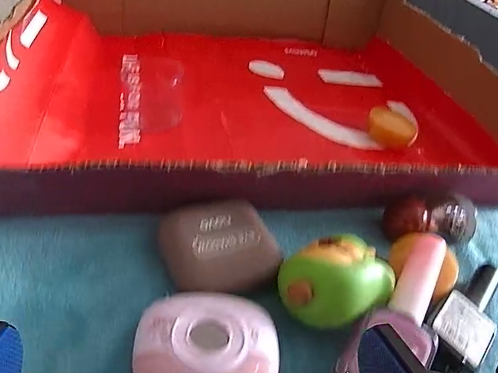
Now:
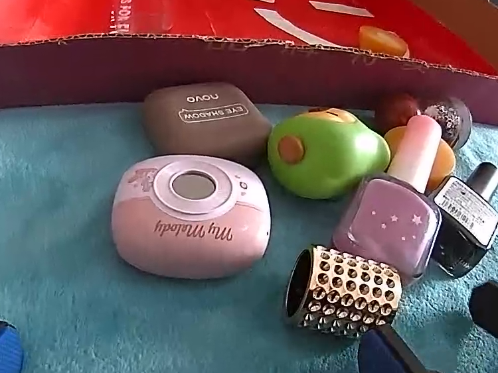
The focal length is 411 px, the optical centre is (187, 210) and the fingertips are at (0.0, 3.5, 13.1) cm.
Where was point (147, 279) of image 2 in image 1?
out of view
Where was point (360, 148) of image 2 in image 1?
[365, 285]
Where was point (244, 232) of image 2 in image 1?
out of view
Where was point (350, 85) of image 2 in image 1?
[360, 193]
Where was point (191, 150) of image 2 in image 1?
[205, 285]
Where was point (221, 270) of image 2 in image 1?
out of view
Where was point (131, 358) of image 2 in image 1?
out of view
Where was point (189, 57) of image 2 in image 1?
[202, 180]
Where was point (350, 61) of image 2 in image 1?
[361, 177]
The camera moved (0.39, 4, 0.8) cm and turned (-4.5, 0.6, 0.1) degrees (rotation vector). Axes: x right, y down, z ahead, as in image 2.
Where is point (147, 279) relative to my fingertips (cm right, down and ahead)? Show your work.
In image 1: out of view, so can't triangulate
Depth by eye ≈ 12.9 cm
Right of the camera = (x - centre x) * depth / focal length = (147 - 187) * 12.9 / 411 = -1.3 cm
Down from the camera = (y - centre y) * depth / focal length = (279 - 210) * 12.9 / 411 = 2.2 cm
From the fingertips = (right, down, depth) - fingertips = (-1.3, 2.2, 12.9) - (0.0, 3.5, 13.1) = (-1.3, -1.3, -0.2) cm
Between the fingers? maybe
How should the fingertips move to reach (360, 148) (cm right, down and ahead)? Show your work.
In image 1: (365, 285)
Lens distortion: too large to triangulate
Depth by eye ≈ 13.8 cm
Right of the camera ≈ 6.2 cm
Down from the camera ≈ -2.2 cm
From the fingertips = (right, down, depth) - fingertips = (6.2, -2.2, 13.8) - (0.0, 3.5, 13.1) = (6.2, -5.7, 0.7) cm
Between the fingers? no
